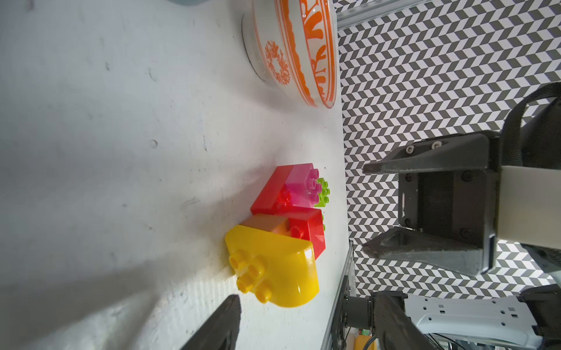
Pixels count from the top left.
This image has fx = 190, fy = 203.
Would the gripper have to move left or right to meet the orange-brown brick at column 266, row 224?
Left
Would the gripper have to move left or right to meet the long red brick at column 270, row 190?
Left
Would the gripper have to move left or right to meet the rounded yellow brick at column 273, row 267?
Left
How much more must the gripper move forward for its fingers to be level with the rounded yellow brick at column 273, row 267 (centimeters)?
Roughly 1.5 centimeters
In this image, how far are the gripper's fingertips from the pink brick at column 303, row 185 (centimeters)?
Roughly 9.3 centimeters
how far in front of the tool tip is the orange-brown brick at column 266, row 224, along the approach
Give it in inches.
Roughly 1.9 inches
